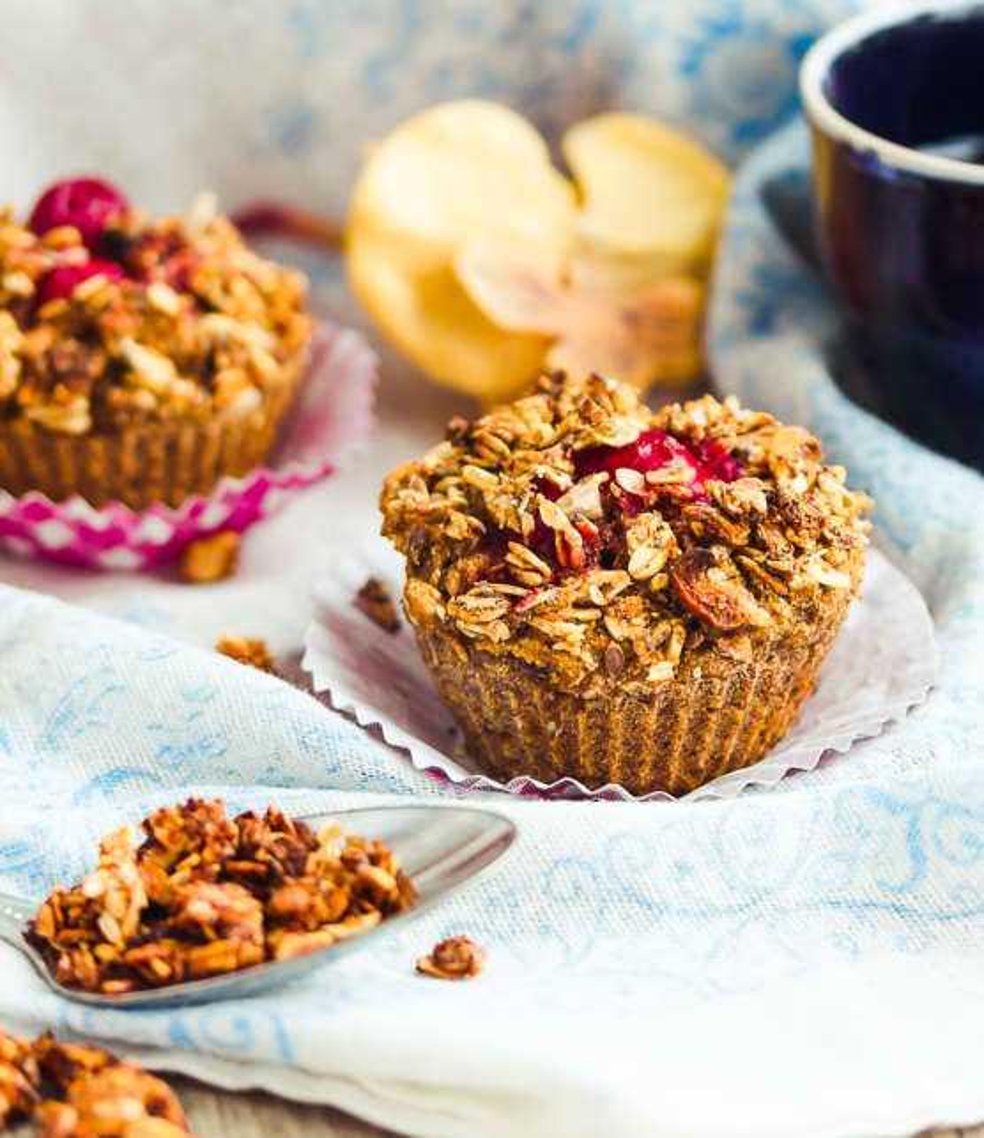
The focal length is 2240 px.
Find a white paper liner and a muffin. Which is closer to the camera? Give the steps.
White paper liner: at (430, 737), depth ~ 35.0 cm
Muffin: at (625, 583), depth ~ 31.7 cm
Depths: 31.7 < 35.0
Closer to the camera: muffin
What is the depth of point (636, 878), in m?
0.31
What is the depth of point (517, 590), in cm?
31.9
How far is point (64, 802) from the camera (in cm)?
32.5
